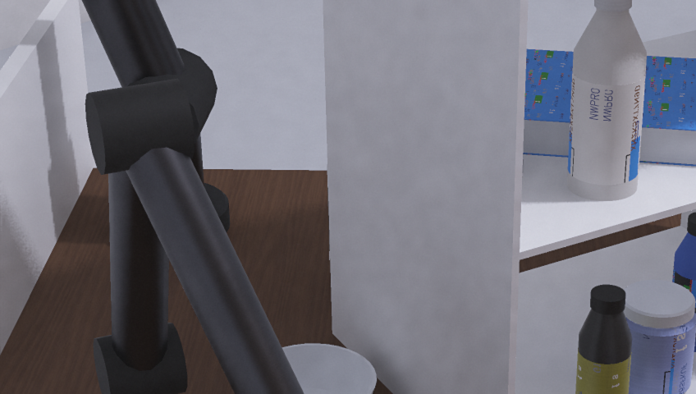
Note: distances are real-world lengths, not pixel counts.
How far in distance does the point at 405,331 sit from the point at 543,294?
10.04 inches

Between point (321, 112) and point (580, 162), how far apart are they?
2428mm

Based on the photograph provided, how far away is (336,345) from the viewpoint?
147.4 centimetres

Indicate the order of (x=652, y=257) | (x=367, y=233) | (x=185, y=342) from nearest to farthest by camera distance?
(x=367, y=233)
(x=185, y=342)
(x=652, y=257)

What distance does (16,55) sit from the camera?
5.357 ft

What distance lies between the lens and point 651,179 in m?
1.32

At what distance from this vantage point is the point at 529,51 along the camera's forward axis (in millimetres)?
1496

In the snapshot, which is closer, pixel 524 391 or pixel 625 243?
pixel 524 391

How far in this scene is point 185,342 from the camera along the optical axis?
5.095 ft

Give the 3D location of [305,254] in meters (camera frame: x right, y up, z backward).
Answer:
(-0.047, -0.064, -1.714)

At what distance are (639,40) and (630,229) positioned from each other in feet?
1.78

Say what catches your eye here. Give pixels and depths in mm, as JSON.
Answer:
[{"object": "bottle", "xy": [604, 345], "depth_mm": 1327}]

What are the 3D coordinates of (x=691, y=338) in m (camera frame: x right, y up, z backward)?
(0.314, -0.130, -1.409)

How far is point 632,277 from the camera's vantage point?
164.0 cm

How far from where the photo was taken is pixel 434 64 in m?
1.24

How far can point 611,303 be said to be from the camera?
131.6 centimetres

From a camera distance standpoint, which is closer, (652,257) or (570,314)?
(570,314)

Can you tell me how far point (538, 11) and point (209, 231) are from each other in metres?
3.27
